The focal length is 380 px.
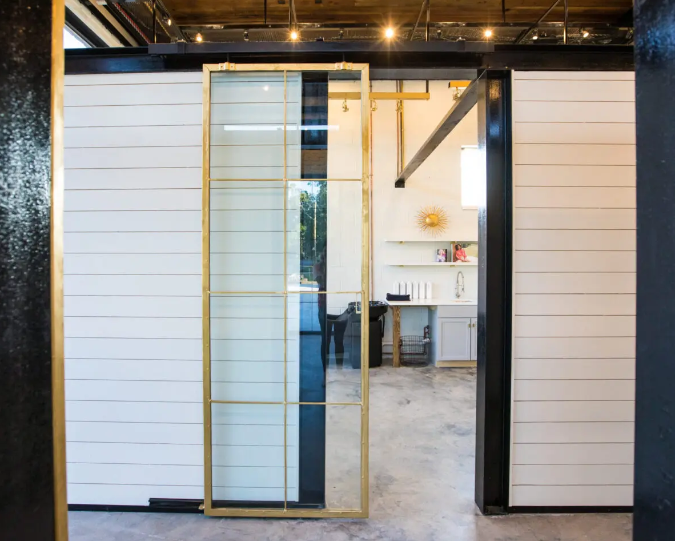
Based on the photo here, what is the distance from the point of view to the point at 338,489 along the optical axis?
274 centimetres

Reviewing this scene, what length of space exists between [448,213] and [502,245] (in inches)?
161

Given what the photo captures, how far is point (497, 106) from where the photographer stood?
2.54 metres

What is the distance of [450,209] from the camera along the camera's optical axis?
21.3 ft

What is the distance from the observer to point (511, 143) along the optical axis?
8.30ft

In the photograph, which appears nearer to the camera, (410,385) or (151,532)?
(151,532)

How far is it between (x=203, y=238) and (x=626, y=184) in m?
2.83

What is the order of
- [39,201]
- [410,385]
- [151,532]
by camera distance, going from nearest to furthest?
[39,201] → [151,532] → [410,385]

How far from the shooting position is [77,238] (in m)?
2.55

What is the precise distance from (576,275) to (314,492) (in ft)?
7.44

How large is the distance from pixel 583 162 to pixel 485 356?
4.74ft

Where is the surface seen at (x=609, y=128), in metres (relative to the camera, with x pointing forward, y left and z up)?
(2.55, -1.81, 0.95)

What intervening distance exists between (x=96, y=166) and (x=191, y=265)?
936mm

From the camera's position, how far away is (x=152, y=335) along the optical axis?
101 inches

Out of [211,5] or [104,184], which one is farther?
[211,5]

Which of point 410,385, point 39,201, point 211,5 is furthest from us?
point 410,385

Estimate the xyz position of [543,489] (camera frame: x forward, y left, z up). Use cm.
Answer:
(263, -137, -145)

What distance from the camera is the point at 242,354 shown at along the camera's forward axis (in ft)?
8.47

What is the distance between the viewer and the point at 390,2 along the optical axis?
3.59 m

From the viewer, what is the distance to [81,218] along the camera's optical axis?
8.33 ft

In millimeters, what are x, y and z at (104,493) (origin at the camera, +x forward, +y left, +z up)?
(2595, 1576, -1501)

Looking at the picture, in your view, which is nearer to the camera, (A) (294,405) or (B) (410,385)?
(A) (294,405)

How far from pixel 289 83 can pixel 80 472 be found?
2.98 meters
